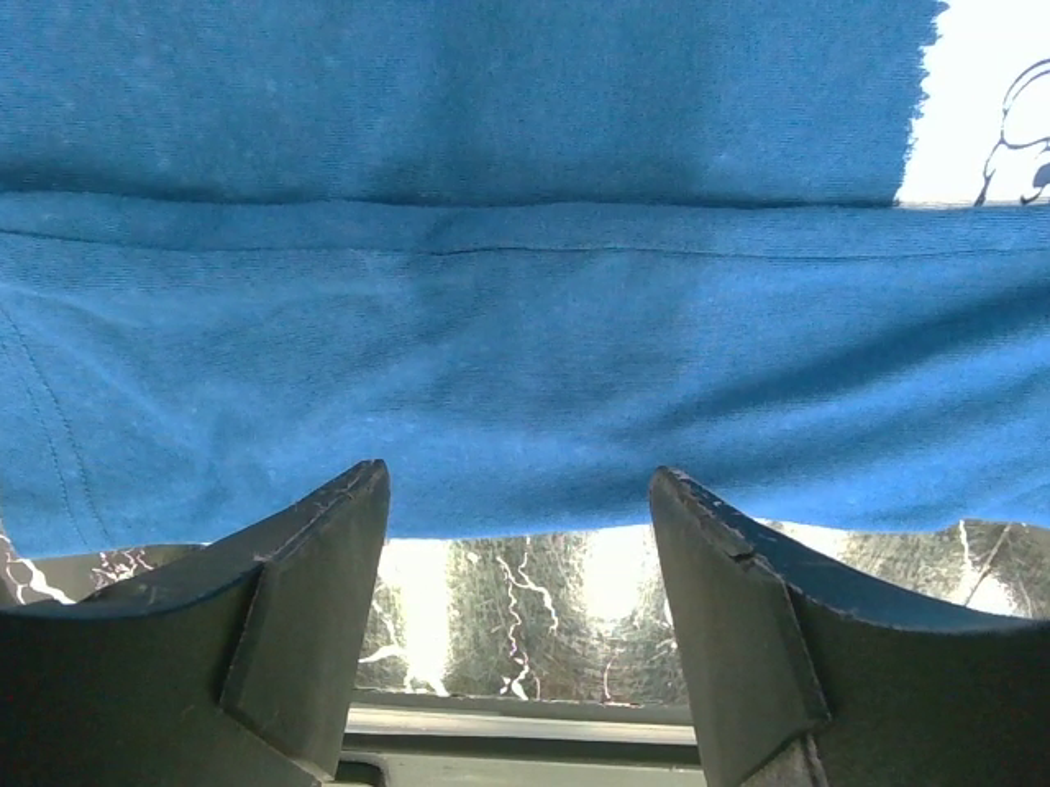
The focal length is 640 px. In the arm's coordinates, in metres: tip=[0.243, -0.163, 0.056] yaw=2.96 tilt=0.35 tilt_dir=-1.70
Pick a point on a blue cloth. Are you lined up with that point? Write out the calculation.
Blue cloth: pixel (534, 253)
Where the gripper would land: (523, 402)
Error right in the picture ≈ 0.002 m
Error up in the picture ≈ 0.044 m
Picture right, in the arm's axes = (cos(yaw), sin(yaw)) = (cos(2.96), sin(2.96)) = (-0.984, 0.181)
Picture up, in the arm's axes = (-sin(yaw), cos(yaw)) = (-0.181, -0.984)
Move = error right · picture right + error up · picture up = 0.002 · (-0.984, 0.181) + 0.044 · (-0.181, -0.984) = (-0.010, -0.043) m
New position = tip + move = (0.243, -0.163) + (-0.010, -0.043) = (0.233, -0.206) m
Length of the move = √((-0.010)² + (-0.043)²) = 0.044 m
Lined up (within 0.02 m)? 0.044 ≥ 0.02, so no
